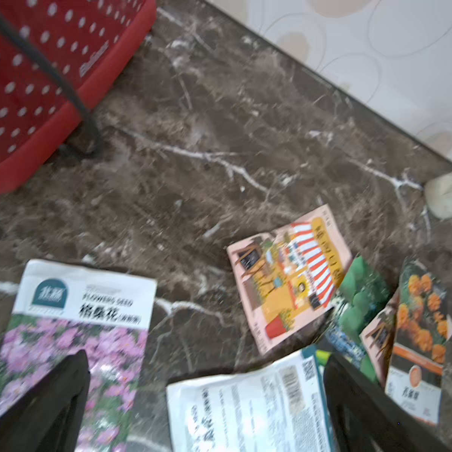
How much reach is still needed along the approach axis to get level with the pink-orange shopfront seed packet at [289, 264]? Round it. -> 0.19 meters
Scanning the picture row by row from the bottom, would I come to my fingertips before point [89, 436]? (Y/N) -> N
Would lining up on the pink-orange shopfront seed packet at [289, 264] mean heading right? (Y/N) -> Y
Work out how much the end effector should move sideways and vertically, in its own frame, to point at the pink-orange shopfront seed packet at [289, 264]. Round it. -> right by 0.10 meters, then down by 0.09 meters
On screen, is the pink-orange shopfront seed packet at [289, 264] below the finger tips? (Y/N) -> N
